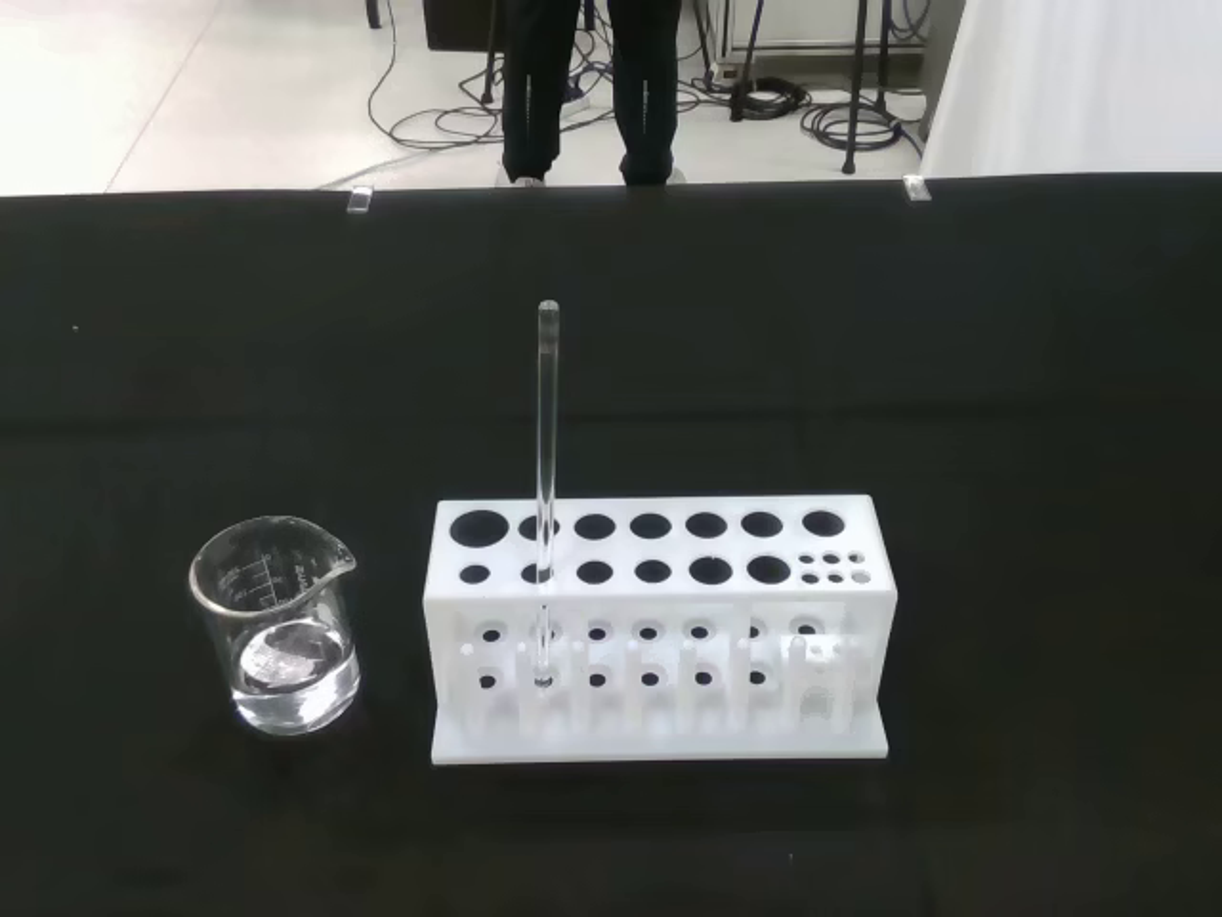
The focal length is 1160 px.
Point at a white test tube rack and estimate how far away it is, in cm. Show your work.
Pixel: (722, 621)
Edges: (428, 632), (890, 626)
Size in the image = √((890 - 428)² + (632 - 626)²) = 462 px
Real size ≈ 22.7 cm
Depth = focal length × real size / size in the image = 1160 × 22.7 / 462 = 57.0 cm
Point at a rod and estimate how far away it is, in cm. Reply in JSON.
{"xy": [548, 314], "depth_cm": 46.4}
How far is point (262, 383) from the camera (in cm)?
83.8
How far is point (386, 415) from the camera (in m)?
0.808
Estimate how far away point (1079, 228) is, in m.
1.000
